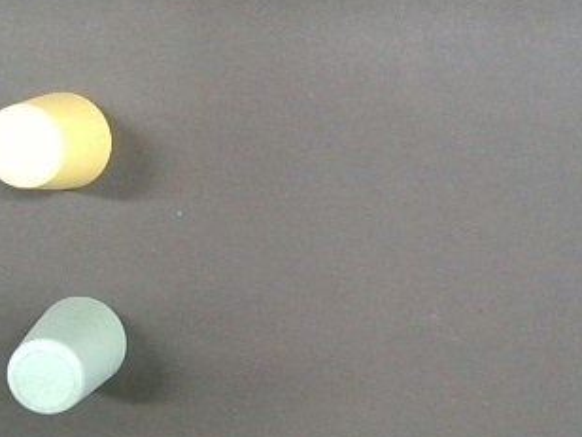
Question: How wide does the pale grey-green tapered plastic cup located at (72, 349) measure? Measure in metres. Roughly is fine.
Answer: I'd estimate 0.06 metres.

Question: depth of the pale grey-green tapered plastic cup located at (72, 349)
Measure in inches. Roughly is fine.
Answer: It's 20 inches away.

